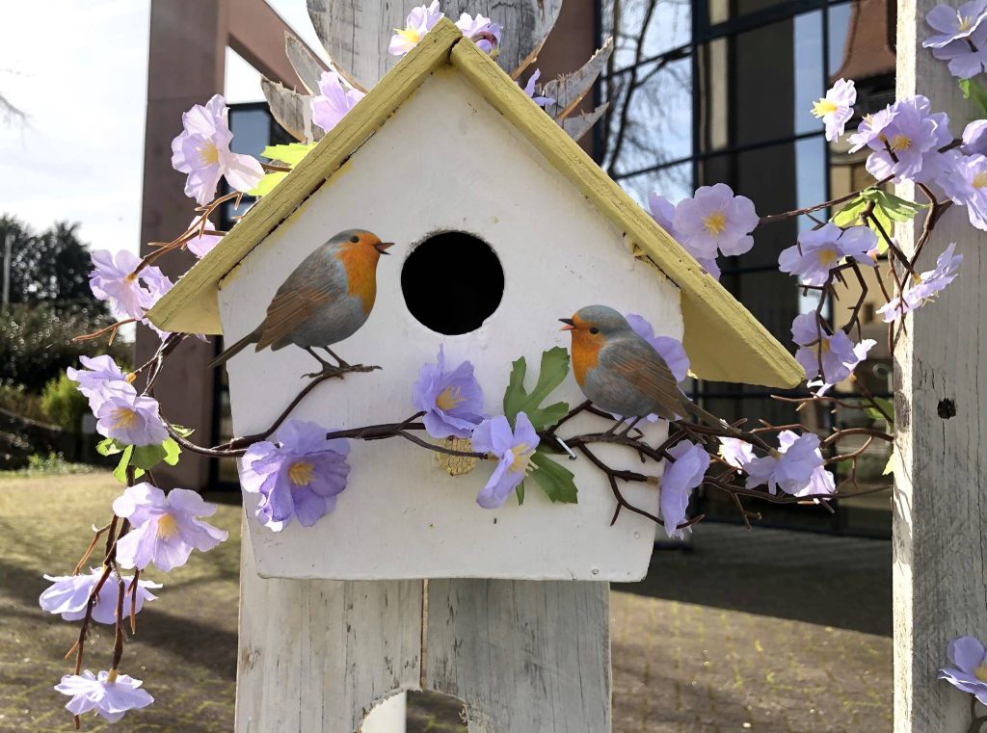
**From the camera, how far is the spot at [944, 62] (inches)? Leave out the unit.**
26.1

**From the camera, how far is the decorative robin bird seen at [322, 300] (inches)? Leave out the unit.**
20.8

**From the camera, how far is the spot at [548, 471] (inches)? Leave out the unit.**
21.1

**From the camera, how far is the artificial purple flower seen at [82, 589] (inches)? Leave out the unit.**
22.3

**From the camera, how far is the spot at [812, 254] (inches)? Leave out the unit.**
24.4

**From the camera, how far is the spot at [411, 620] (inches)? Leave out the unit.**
24.0

